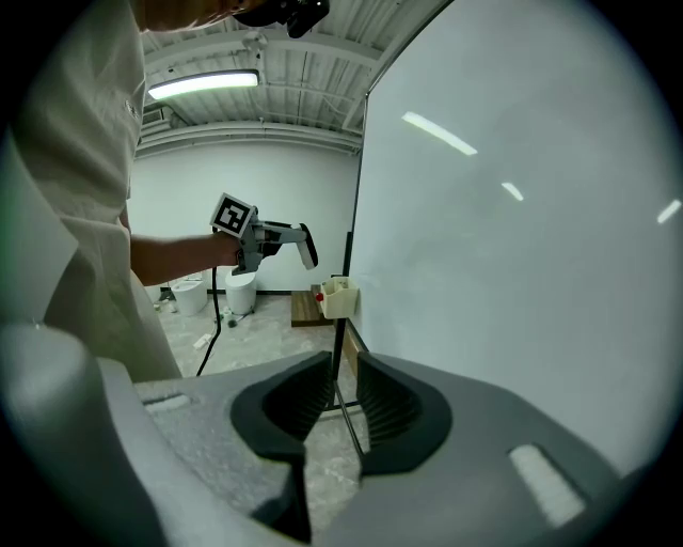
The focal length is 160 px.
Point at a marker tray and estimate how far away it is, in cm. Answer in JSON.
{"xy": [339, 299], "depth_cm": 48.6}
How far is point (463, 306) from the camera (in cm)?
17.6
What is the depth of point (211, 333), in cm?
143.2
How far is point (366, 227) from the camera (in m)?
0.459
